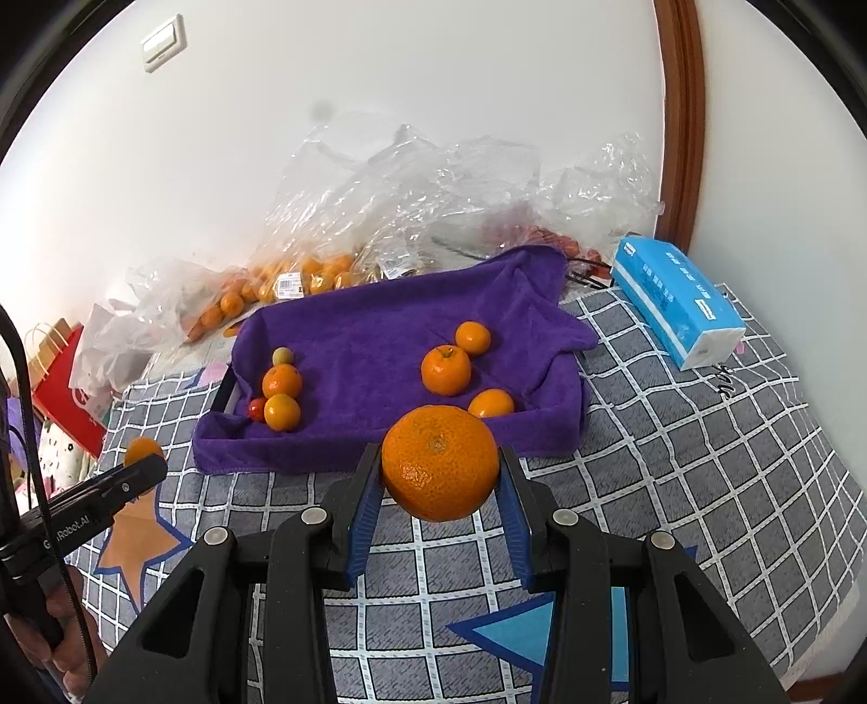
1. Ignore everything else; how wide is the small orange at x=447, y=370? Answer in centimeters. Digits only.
4.1
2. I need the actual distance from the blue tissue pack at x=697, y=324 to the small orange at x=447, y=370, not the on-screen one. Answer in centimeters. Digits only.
22.5
